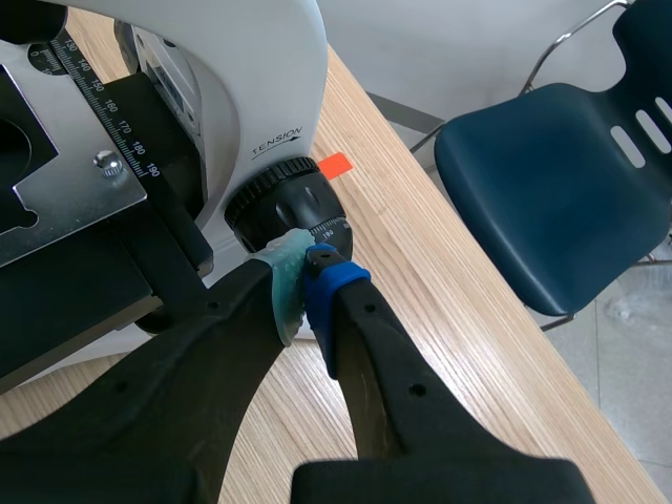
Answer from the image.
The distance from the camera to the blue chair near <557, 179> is 0.842 m.
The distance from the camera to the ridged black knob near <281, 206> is 0.186 m.
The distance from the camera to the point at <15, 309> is 0.118 m.
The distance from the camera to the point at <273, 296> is 0.110 m.
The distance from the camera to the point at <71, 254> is 0.128 m.
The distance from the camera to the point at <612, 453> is 0.358 m.
